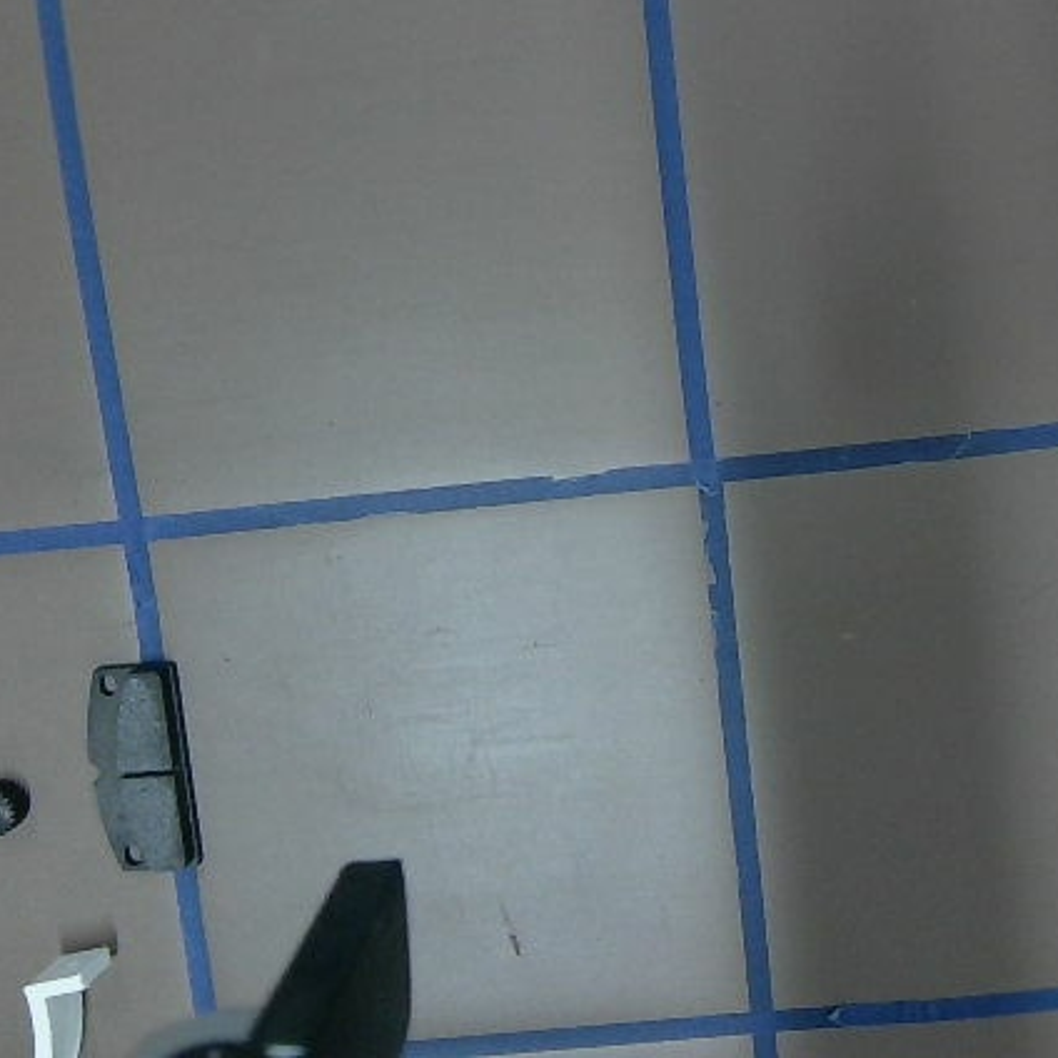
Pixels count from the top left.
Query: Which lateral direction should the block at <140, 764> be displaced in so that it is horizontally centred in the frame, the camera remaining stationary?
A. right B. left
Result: A.
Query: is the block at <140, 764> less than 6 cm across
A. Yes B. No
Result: A.
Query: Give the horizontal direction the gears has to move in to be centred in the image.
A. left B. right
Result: B.
